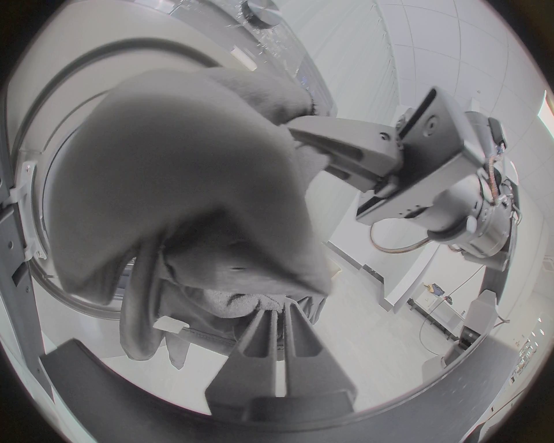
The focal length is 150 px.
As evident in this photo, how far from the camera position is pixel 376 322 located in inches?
39.57

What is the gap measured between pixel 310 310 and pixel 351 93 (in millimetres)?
1582

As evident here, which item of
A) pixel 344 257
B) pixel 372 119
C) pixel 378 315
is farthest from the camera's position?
pixel 344 257

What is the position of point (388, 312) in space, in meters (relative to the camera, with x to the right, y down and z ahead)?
(1.229, 1.021, 1.251)

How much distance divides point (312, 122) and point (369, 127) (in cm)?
3.4

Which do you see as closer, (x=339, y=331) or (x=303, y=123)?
(x=303, y=123)

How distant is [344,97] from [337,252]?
2076 millimetres

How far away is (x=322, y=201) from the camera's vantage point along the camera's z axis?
1592 mm

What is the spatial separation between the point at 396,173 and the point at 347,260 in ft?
8.01

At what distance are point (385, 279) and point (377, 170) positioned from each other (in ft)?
8.15

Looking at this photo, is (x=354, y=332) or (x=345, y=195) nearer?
(x=354, y=332)

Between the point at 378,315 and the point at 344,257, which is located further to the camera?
the point at 344,257

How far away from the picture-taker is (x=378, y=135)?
0.218 ft

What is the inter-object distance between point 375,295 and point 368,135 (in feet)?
6.82

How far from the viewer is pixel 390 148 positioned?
2.51 inches

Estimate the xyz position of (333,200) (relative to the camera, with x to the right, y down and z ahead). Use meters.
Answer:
(0.699, -0.248, 1.768)

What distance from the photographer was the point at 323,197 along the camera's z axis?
1.57 metres

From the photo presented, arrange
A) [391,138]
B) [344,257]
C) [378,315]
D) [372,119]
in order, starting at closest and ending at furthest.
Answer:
[391,138], [378,315], [372,119], [344,257]

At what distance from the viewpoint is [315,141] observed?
0.265 ft

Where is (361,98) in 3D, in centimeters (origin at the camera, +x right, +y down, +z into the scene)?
(82.4, -118.5, 107.6)

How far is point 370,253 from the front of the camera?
2025mm

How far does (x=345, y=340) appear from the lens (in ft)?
2.32

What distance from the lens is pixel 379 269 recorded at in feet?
6.78
